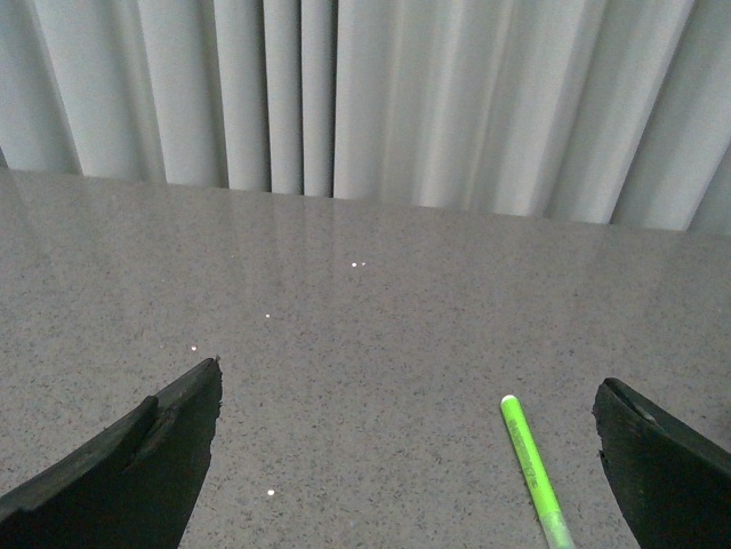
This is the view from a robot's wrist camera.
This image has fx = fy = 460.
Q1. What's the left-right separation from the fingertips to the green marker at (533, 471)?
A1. Right 11.0 cm

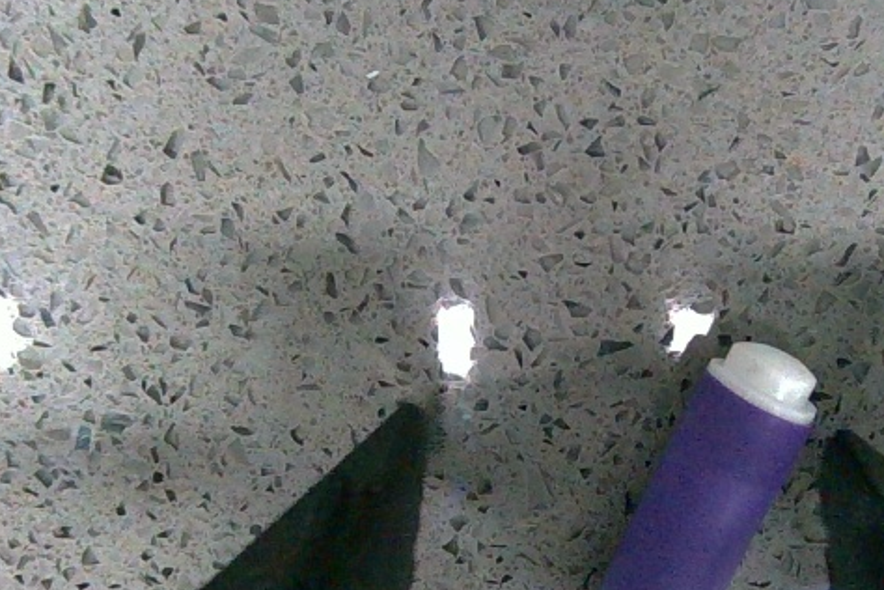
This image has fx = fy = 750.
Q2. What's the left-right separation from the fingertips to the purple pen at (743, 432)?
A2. Right 1.5 cm

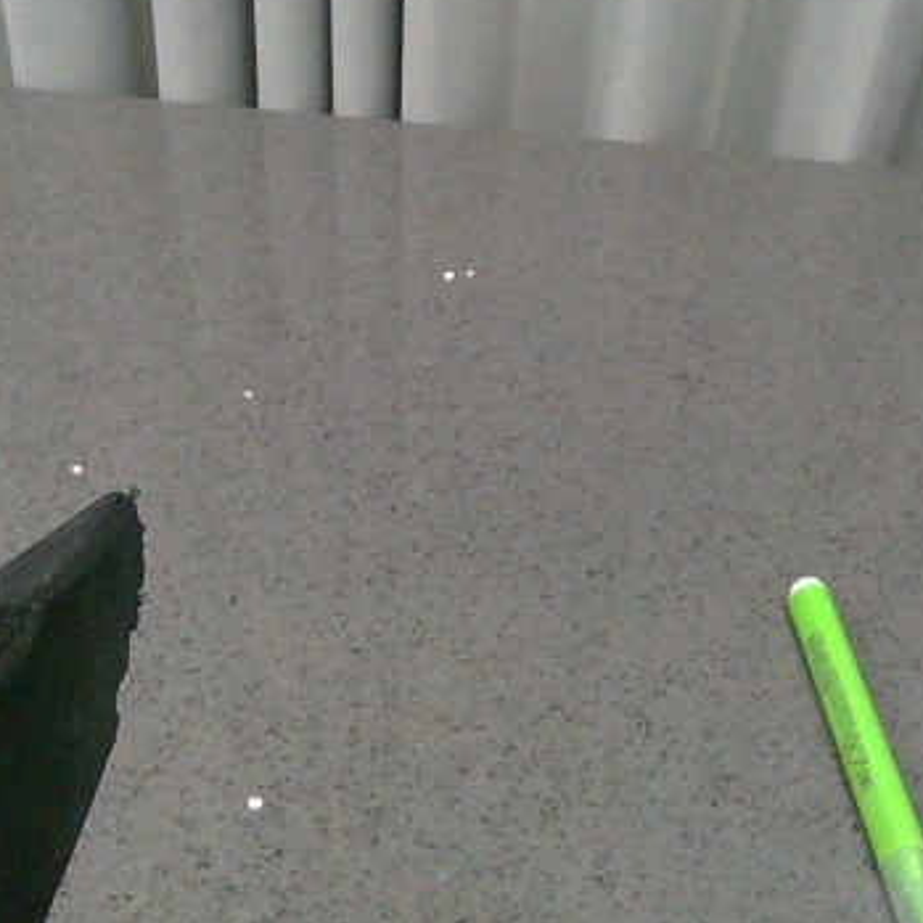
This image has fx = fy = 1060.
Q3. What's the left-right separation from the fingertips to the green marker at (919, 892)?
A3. Right 11.3 cm

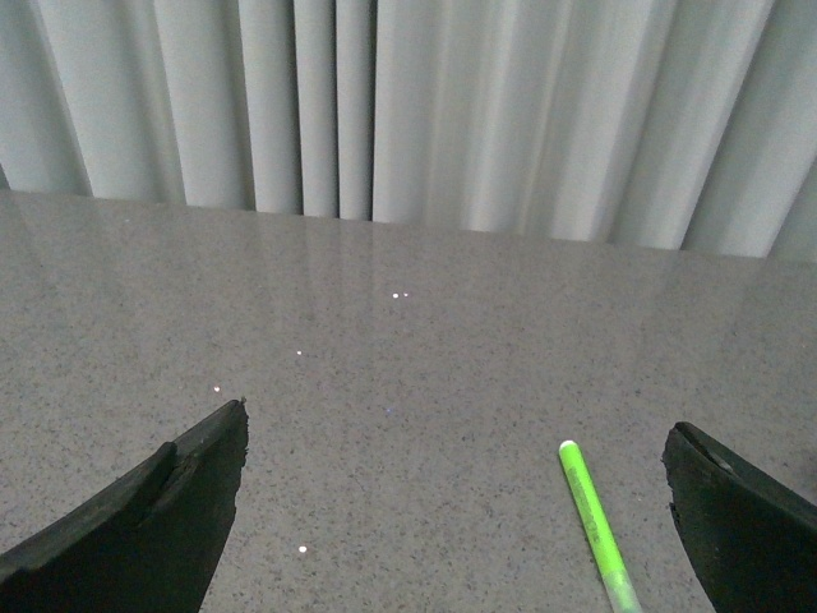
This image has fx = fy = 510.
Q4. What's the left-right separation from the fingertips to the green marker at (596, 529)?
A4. Right 11.0 cm

